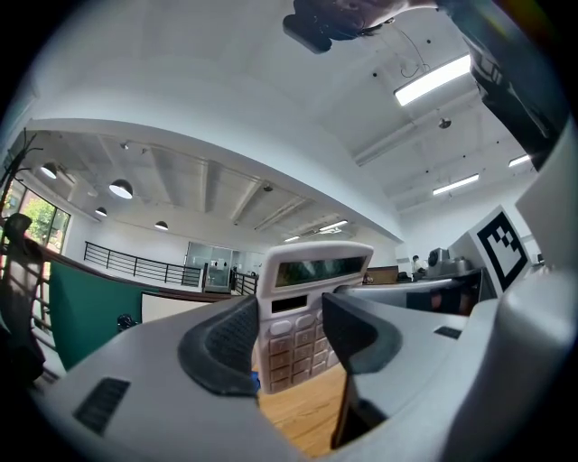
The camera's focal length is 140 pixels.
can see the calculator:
true
